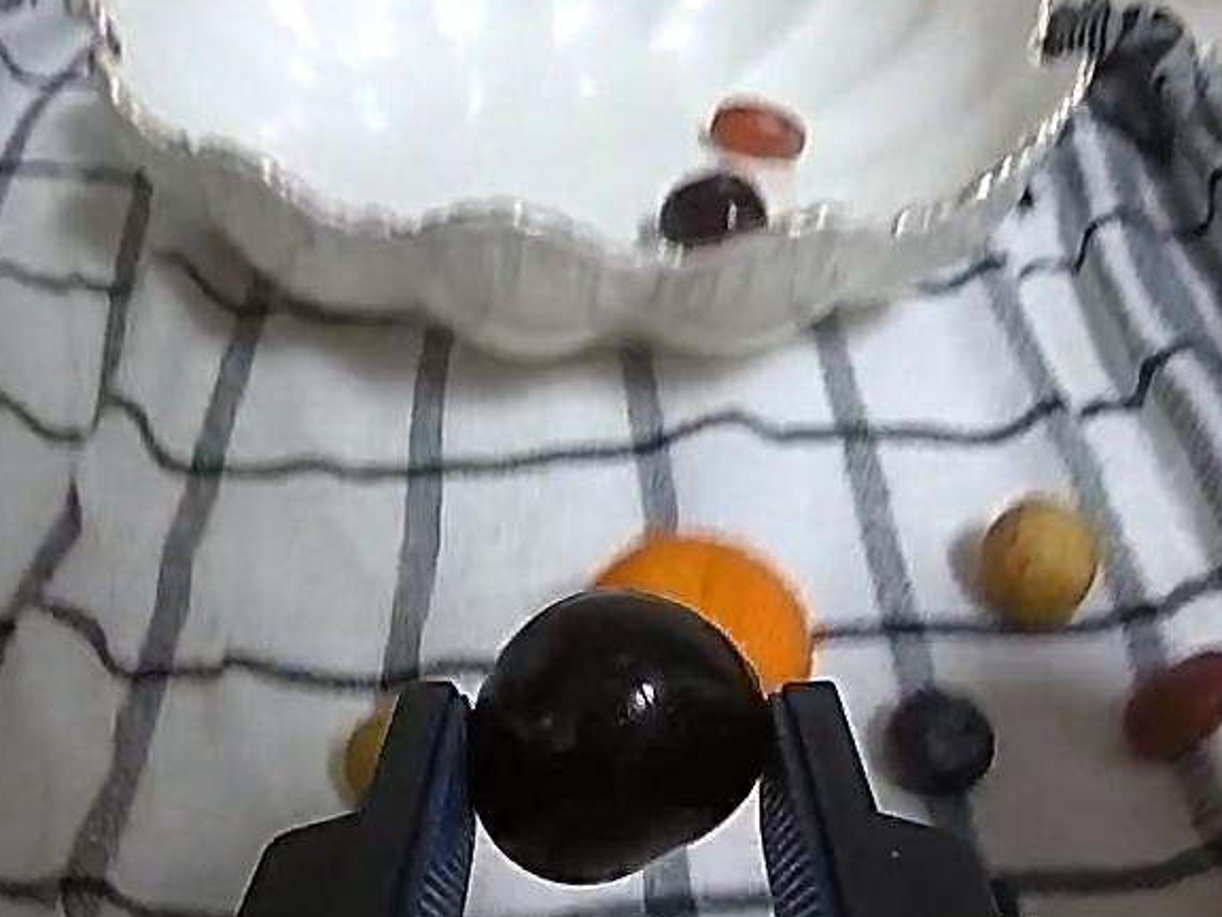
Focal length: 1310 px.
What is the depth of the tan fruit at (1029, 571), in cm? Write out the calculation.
Physical size ≈ 2.7 cm
Opposite edges: (992, 609), (1082, 519)
Size in pixels = √((1082 - 992)² + (609 - 519)²) = 127 px
Depth = focal length · physical size / size in pixels = 1310 · 2.7 / 127 = 27.9 cm
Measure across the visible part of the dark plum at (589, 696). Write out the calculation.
Physical size ≈ 2.6 cm
Opposite edges: (545, 611), (671, 851)
Size in pixels = √((671 - 545)² + (851 - 611)²) = 271 px
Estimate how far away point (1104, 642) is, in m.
0.27
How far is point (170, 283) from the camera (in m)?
0.33
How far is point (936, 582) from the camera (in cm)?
28.1
